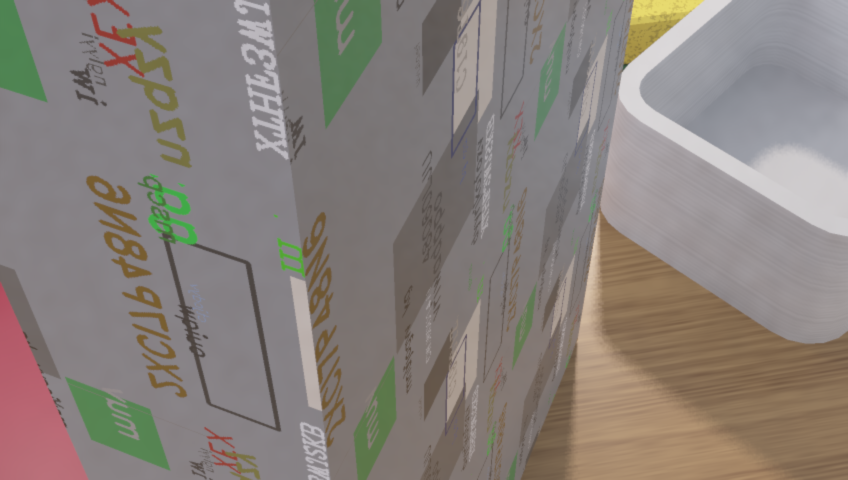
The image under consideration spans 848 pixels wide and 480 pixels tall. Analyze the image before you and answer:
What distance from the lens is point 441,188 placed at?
0.202 metres

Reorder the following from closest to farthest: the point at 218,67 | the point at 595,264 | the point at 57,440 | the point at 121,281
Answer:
the point at 218,67 < the point at 121,281 < the point at 57,440 < the point at 595,264

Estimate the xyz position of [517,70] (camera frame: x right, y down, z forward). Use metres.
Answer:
(0.017, -0.031, 0.228)

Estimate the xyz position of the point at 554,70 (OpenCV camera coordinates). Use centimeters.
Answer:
(2.7, -3.6, 26.2)

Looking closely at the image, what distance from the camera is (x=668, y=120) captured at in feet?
1.475

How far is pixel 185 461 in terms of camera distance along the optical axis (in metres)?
0.210

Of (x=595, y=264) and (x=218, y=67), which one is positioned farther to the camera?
(x=595, y=264)

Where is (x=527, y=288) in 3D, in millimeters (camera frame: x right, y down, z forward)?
(26, 12, 316)

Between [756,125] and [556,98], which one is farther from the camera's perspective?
[756,125]

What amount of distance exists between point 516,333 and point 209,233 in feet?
0.583

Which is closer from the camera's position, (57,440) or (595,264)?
(57,440)

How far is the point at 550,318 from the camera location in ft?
1.231

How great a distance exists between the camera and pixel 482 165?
225 millimetres

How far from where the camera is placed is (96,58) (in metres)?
0.136

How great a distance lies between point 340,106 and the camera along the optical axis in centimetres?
14.5

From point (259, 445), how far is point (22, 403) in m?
0.280

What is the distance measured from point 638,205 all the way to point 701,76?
70 millimetres

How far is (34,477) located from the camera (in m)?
0.427

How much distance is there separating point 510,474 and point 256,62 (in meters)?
0.292

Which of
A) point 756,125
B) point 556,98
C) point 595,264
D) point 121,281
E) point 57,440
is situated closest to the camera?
point 121,281

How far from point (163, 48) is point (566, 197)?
21.2cm

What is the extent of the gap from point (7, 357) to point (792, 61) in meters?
0.351

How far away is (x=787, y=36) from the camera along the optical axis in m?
0.541
